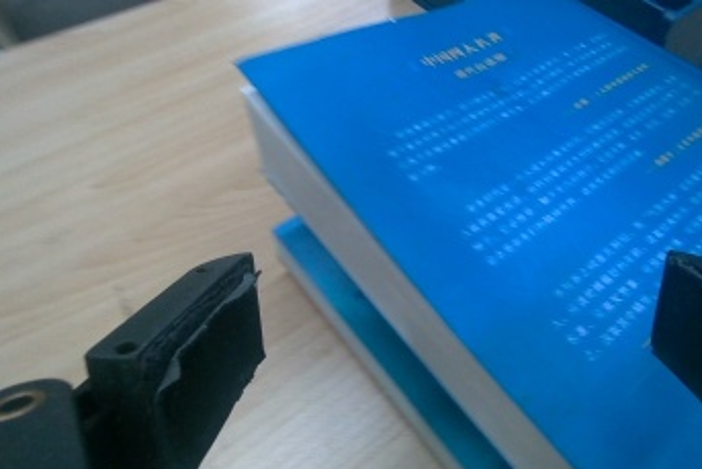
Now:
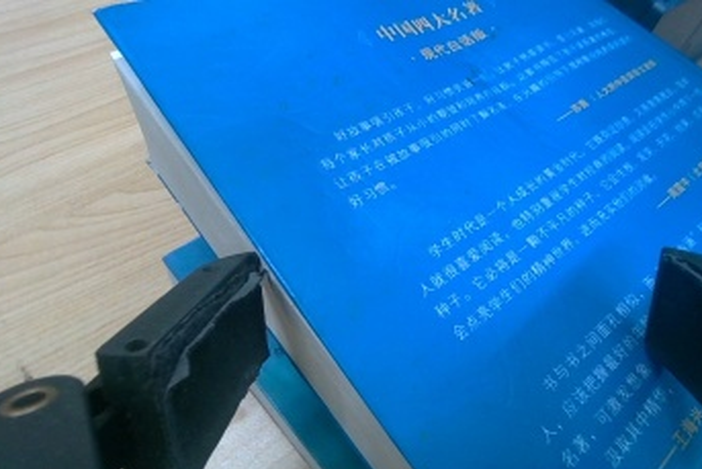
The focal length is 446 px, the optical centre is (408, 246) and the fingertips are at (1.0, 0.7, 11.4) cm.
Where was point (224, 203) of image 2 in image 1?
[329, 182]
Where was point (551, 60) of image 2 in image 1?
[558, 71]
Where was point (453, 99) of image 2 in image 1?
[481, 105]
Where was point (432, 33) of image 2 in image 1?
[464, 59]
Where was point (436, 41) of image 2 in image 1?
[467, 65]
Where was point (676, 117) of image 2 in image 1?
[663, 107]
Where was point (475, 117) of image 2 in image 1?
[498, 117]
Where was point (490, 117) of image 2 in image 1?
[510, 117]
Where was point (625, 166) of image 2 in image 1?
[618, 145]
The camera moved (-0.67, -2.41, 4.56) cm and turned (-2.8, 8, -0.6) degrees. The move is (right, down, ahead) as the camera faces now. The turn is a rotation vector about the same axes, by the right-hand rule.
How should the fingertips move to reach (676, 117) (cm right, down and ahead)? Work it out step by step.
Match in image 1: (663, 107)
Lens distortion: small
Without the rotation = (663, 107) rotated by (2.8, -8, 0.6) degrees = (591, 95)
Parallax in x = 591 − 676 = -85 px
Pixels from centre = 591 − 408 = 183 px
Depth = (focal length × move right − pixels from centre × move ahead) ÷ parallax = (446 × (-0.67) − 183 × 4.56) ÷ (-85) = (-298.82 − 834.48) ÷ (-85) = -1133.3 ÷ (-85) = 13.3 cm
Right of the camera = (x − centre x) × depth ÷ focal length = (676 − 408) × 13.3 ÷ 446 = 8.0 cm
Down from the camera = (y − centre y) × depth ÷ focal length = (117 − 246) × 13.3 ÷ 446 = -3.8 cm
From the fingertips = (right, down, depth) − fingertips = (8.0, -3.8, 13.3) − (1.0, 0.7, 11.4) = (7.0, -4.5, 1.9) cm
If I closed now, would that point be between the fingertips? no
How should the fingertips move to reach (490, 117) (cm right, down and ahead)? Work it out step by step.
Match in image 1: (510, 117)
Lens distortion: small
Without the rotation = (510, 117) rotated by (2.8, -8, 0.6) degrees = (449, 97)
Parallax in x = 449 − 490 = -41 px
Pixels from centre = 449 − 408 = 41 px
Depth = (focal length × move right − pixels from centre × move ahead) ÷ parallax = (446 × (-0.67) − 41 × 4.56) ÷ (-41) = (-298.82 − 186.96) ÷ (-41) = -485.78 ÷ (-41) = 11.8 cm
Right of the camera = (x − centre x) × depth ÷ focal length = (490 − 408) × 11.8 ÷ 446 = 2.2 cm
Down from the camera = (y − centre y) × depth ÷ focal length = (117 − 246) × 11.8 ÷ 446 = -3.4 cm
From the fingertips = (right, down, depth) − fingertips = (2.2, -3.4, 11.8) − (1.0, 0.7, 11.4) = (1.2, -4.1, 0.4) cm
If I closed now, would that point be between the fingertips? no
